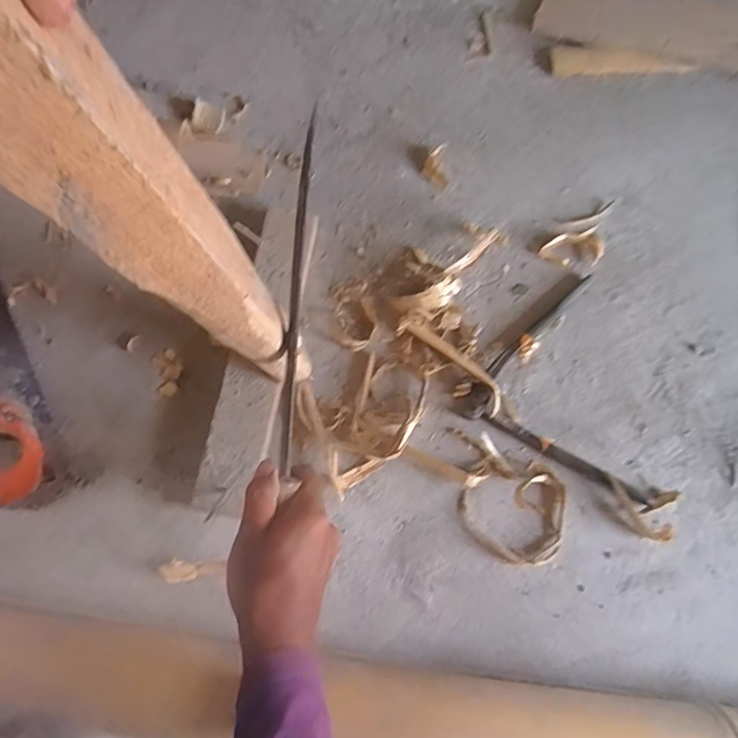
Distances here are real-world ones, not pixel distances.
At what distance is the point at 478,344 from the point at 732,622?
0.358 m

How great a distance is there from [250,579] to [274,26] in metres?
0.671

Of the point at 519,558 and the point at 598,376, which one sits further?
the point at 598,376

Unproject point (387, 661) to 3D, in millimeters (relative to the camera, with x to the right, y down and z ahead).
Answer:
(17, 270, 507)

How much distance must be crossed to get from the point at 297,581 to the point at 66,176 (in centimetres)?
29.6

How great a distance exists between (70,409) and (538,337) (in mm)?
499

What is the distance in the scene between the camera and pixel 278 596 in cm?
37.5

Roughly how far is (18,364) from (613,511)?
0.627 metres

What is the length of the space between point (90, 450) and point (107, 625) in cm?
16.6

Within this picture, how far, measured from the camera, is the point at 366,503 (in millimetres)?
550

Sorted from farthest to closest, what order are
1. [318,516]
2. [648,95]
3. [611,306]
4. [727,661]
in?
[648,95] > [611,306] > [727,661] > [318,516]

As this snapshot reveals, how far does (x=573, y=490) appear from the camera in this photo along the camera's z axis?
55.4 centimetres

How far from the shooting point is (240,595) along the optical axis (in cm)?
38.2

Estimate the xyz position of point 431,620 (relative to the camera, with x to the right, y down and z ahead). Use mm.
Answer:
(58, 236, 517)

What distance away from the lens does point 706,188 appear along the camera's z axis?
654 mm

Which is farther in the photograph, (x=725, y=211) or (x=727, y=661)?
(x=725, y=211)

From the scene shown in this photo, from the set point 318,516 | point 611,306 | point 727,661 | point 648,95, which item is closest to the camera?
point 318,516

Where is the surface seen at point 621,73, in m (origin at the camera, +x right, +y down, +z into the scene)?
(0.323, -0.378, 0.703)

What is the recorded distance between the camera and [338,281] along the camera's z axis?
2.032 ft

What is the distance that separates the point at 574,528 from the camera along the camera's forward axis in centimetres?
54.4

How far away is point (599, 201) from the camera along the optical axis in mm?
653

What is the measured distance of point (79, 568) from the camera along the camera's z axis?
51.9cm

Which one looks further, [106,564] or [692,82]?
[692,82]
